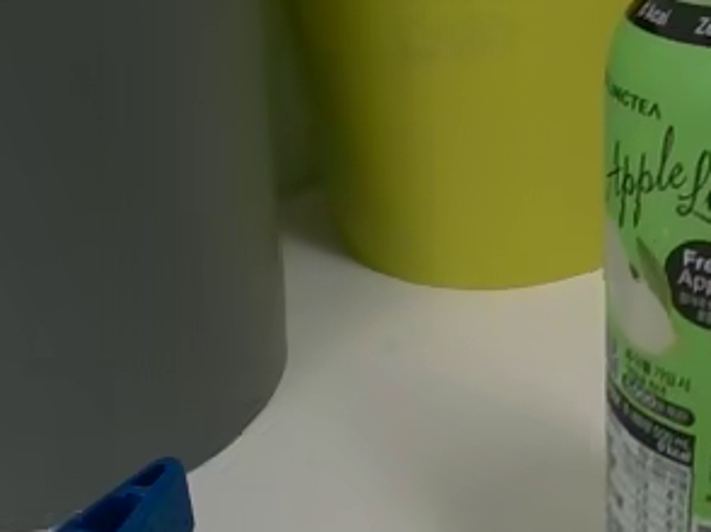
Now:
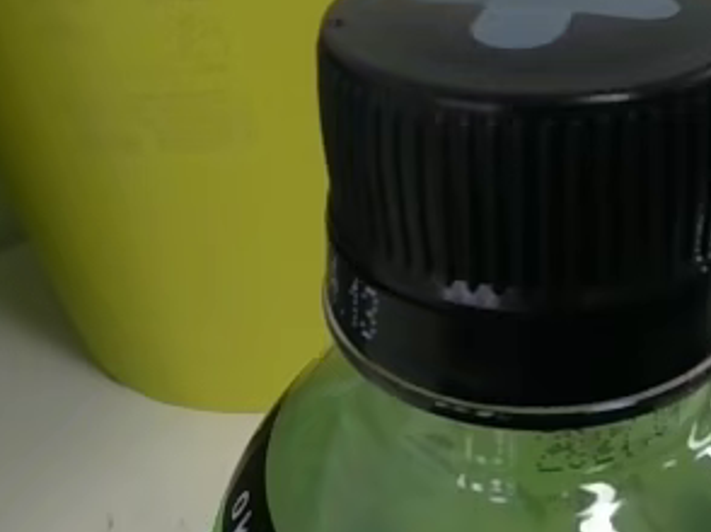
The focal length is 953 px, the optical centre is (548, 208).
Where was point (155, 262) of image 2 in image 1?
[437, 153]
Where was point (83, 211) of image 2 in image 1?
[391, 114]
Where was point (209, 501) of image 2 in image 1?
[465, 334]
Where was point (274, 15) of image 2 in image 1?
out of view
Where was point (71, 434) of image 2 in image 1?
[357, 297]
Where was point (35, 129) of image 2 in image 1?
[370, 50]
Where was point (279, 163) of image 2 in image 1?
[533, 72]
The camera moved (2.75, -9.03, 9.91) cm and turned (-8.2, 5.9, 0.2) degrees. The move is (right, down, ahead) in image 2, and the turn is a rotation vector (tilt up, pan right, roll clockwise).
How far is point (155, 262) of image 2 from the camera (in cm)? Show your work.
In image 1: (437, 153)
Lens distortion: small
Without the rotation = (437, 153) rotated by (8.2, -5.9, -0.2) degrees = (332, 12)
Shift in y = 12 - 262 = -250 px
Pixels from centre = 12 - 208 = -196 px
Depth = (focal length · move down - pixels from centre · move ahead) / shift = (953 · (-9.03) - (-196) · 9.91) / (-250) = (-8605.59 - (-1942.36)) / (-250) = -6663.23 / (-250) = 26.7 cm
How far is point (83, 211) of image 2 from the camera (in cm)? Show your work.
In image 1: (391, 114)
Lens distortion: small
Without the rotation = (391, 114) rotated by (8.2, -5.9, -0.2) degrees = (282, -30)
Shift in y = -30 - 211 = -241 px
Pixels from centre = -30 - 208 = -238 px
Depth = (focal length · move down - pixels from centre · move ahead) / shift = (953 · (-9.03) - (-238) · 9.91) / (-241) = (-8605.59 - (-2358.58)) / (-241) = -6247.01 / (-241) = 25.9 cm
